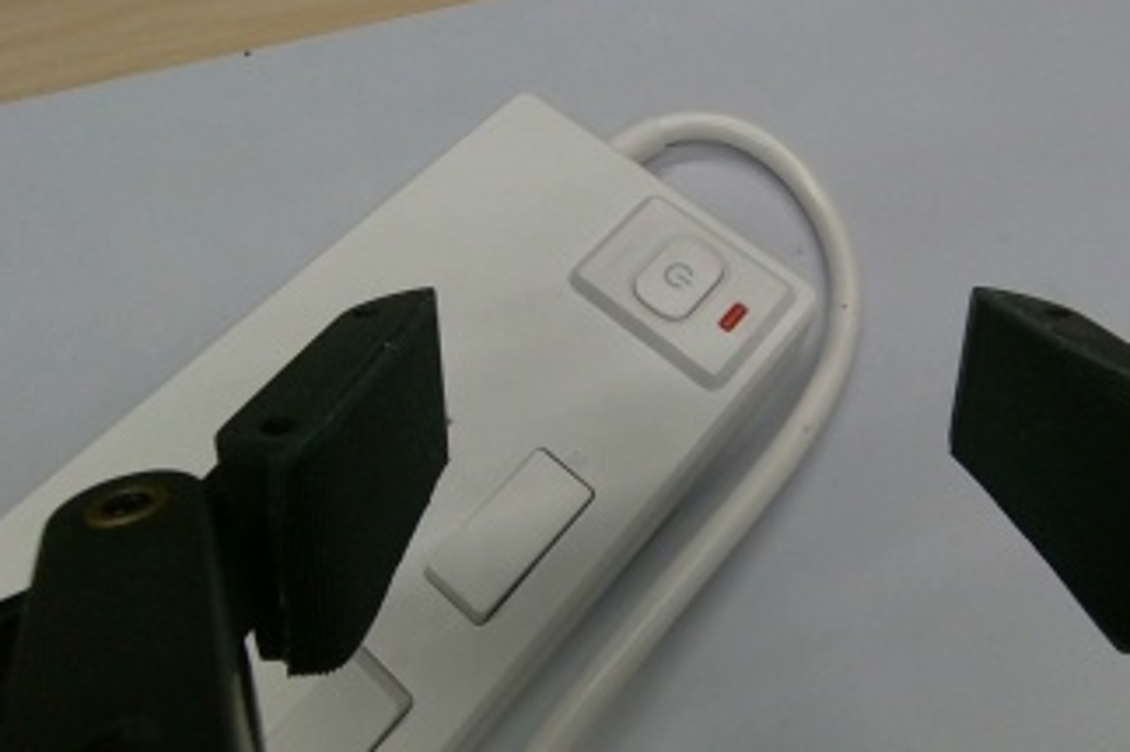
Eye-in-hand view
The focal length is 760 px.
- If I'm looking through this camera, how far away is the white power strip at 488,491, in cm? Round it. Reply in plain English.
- Measured from the camera, the white power strip at 488,491 is 14cm away.
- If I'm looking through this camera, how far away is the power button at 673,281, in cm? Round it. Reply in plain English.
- Measured from the camera, the power button at 673,281 is 15cm away.
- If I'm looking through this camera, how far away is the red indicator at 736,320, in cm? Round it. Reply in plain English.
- Measured from the camera, the red indicator at 736,320 is 15cm away.
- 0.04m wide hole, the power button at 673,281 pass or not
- Yep
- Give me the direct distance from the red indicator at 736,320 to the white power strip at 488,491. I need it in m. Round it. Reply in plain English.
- Measured in 3D, the distance from the red indicator at 736,320 to the white power strip at 488,491 is 0.06m.
